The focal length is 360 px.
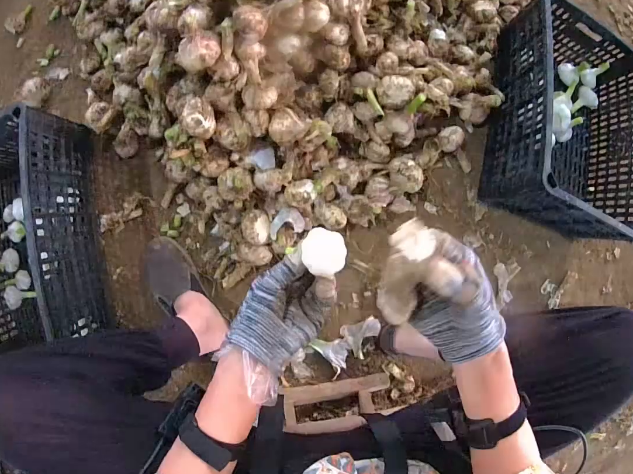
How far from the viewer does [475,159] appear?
26.48 inches

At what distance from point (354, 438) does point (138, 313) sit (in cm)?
46.8

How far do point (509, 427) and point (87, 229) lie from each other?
75.3 cm

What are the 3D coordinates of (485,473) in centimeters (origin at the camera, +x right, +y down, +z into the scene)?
(18.1, 24.1, 28.3)

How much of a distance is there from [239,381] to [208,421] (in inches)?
1.97

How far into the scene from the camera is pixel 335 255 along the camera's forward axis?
333mm

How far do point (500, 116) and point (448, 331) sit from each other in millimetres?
558

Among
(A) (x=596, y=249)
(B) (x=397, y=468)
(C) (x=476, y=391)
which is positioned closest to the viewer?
(C) (x=476, y=391)

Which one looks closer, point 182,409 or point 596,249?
point 182,409

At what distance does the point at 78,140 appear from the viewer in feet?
1.910

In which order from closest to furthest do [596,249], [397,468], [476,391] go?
1. [476,391]
2. [397,468]
3. [596,249]

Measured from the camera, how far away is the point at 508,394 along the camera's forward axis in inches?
11.13

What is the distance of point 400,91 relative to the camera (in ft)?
1.746

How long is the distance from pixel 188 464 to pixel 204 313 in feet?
1.020

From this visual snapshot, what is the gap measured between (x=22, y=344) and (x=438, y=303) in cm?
85.6

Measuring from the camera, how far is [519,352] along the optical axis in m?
0.361

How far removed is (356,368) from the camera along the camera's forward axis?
649 mm

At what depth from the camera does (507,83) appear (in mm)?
627

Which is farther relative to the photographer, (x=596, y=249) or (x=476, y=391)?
(x=596, y=249)

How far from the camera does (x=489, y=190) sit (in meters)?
0.650

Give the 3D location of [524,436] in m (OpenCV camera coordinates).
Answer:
(0.213, 0.193, 0.275)

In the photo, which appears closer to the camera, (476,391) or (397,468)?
(476,391)

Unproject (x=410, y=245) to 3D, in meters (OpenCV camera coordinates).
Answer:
(0.062, 0.005, 0.231)
